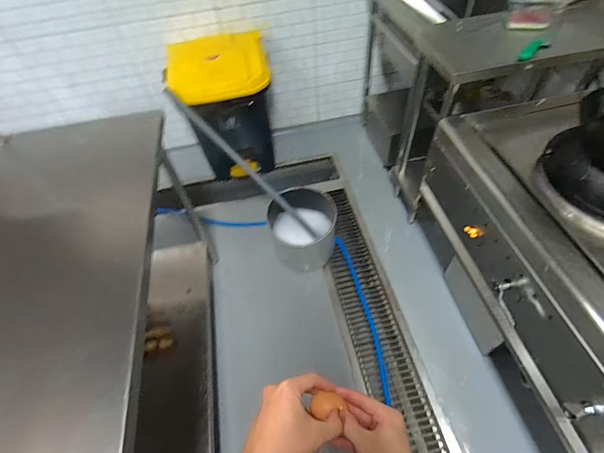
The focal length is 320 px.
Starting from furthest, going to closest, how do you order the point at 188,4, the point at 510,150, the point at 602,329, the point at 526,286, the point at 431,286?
the point at 188,4 → the point at 431,286 → the point at 510,150 → the point at 526,286 → the point at 602,329

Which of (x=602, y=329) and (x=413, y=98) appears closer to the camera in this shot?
(x=602, y=329)

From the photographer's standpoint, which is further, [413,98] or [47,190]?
[413,98]

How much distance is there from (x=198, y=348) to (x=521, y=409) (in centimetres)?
124.2

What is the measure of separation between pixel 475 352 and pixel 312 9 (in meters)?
1.94

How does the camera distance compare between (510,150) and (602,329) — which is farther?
(510,150)

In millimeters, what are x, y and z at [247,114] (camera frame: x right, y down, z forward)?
(-296, -605, 1752)

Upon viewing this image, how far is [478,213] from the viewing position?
1044 millimetres

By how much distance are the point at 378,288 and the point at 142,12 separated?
191.9 centimetres

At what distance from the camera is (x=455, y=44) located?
1652 millimetres

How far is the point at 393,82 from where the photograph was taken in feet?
6.85

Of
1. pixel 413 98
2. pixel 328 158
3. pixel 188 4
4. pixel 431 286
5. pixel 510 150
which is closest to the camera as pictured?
pixel 510 150

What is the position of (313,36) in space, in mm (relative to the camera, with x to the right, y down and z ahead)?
(68, -1137, 1942)

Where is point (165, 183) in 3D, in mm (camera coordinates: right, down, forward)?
(-552, -174, 1305)

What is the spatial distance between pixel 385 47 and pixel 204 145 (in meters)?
1.25

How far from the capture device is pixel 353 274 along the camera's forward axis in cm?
154.7

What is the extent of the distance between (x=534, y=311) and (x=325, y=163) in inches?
61.22

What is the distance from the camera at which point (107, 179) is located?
1.25 meters

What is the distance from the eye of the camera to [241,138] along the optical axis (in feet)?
5.96

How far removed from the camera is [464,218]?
110.6cm

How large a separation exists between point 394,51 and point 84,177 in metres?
1.78

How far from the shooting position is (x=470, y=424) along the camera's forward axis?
1.28 meters

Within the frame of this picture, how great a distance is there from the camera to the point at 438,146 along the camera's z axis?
1.17 m
